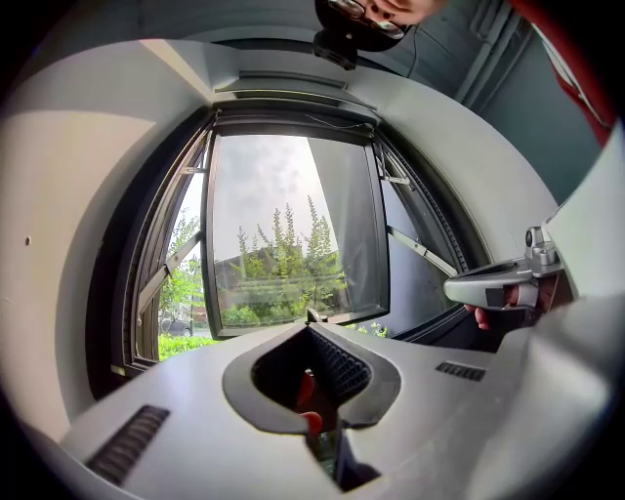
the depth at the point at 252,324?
It's about 48.2 centimeters away.
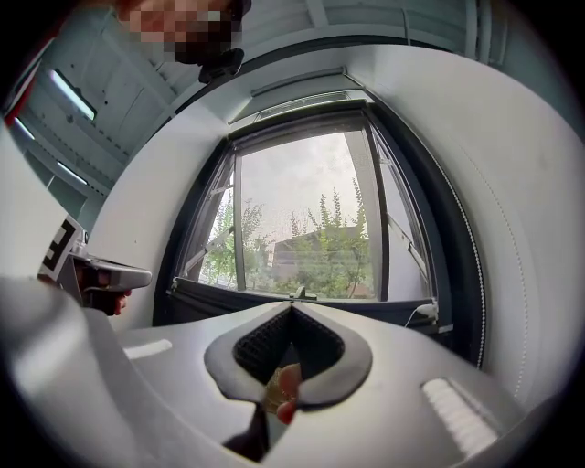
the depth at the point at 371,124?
It's about 39.0 centimeters away.
